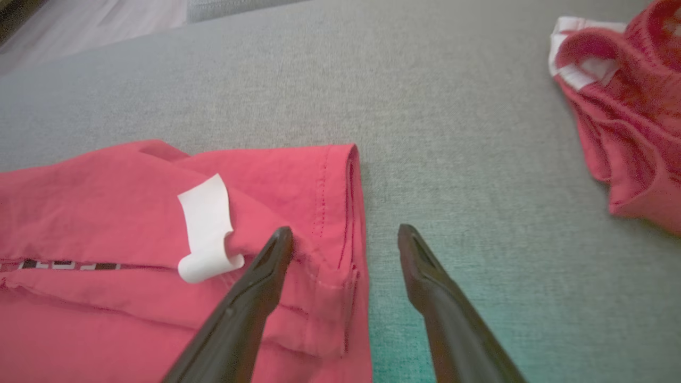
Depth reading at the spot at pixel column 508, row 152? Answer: Approximately 15.0 centimeters.
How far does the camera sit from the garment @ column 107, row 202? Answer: Approximately 14.7 centimeters.
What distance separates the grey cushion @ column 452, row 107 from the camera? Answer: Approximately 16.9 centimeters.
